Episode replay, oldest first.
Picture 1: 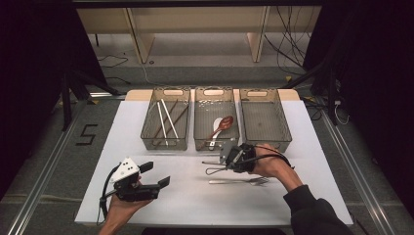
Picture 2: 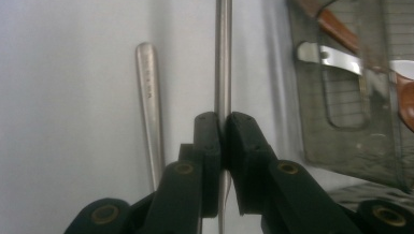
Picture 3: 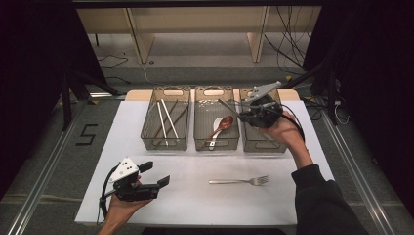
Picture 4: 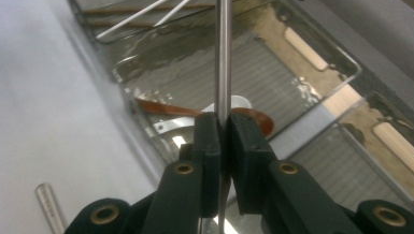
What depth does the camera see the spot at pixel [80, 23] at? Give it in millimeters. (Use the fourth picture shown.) around 339 mm
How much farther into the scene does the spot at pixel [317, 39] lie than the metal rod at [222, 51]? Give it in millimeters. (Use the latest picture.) around 235 mm
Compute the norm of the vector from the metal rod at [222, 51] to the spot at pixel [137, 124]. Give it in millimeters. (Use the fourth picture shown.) around 226 mm
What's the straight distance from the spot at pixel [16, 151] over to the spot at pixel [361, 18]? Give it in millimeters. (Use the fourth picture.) around 1751 mm
